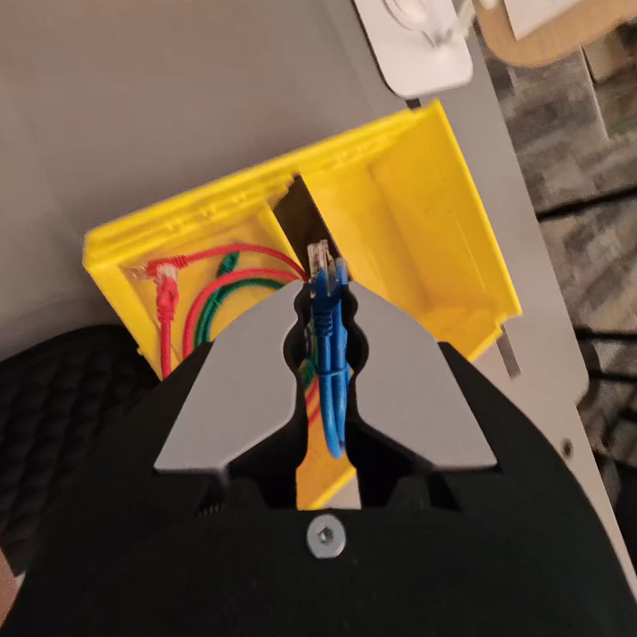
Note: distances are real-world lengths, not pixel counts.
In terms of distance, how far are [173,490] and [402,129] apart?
32.1 cm

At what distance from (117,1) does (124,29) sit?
23mm

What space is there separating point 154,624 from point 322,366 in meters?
0.103

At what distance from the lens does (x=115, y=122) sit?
0.265 m

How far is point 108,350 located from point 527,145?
209.7 centimetres

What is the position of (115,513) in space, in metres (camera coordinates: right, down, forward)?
(-0.034, 0.033, 0.060)

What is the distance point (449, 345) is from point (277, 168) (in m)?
0.173

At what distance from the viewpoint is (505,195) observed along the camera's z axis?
18.43 inches

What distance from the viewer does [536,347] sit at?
1.628 feet

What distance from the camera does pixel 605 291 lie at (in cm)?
195.0

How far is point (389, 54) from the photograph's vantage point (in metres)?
0.375

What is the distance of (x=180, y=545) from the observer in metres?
0.052

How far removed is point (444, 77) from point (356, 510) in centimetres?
52.3

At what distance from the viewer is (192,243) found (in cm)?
26.9

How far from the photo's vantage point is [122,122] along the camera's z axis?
0.267 meters

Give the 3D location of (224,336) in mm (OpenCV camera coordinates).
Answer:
(-27, 5, 99)

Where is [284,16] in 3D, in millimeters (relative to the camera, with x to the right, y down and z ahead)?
(-33, -306, 324)

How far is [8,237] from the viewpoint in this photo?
9.37 inches
